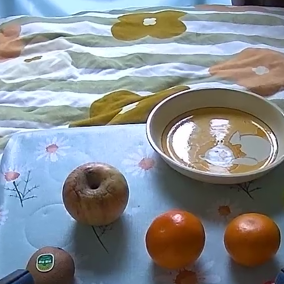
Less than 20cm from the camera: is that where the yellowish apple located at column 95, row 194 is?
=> no
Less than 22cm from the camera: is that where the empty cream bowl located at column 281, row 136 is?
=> no
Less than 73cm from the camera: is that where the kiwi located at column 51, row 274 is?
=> yes
